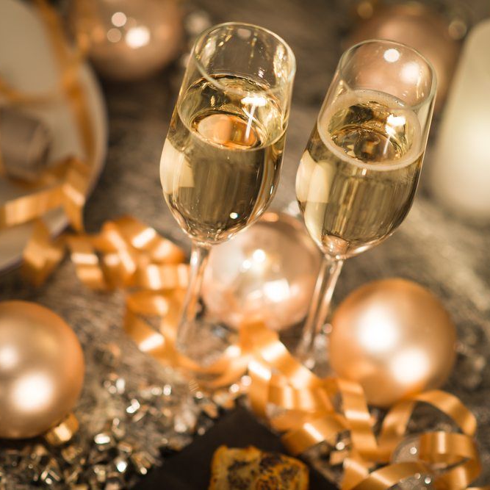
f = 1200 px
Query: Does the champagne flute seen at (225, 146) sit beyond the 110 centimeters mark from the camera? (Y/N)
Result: N.
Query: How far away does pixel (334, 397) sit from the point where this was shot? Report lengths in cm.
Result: 68 centimeters.
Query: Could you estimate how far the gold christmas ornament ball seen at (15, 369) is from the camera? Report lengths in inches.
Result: 24 inches.
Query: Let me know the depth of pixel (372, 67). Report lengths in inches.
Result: 23 inches.
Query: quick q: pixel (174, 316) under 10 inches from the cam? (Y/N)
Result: N.
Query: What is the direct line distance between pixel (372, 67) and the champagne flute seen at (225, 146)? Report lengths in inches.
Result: 3 inches.
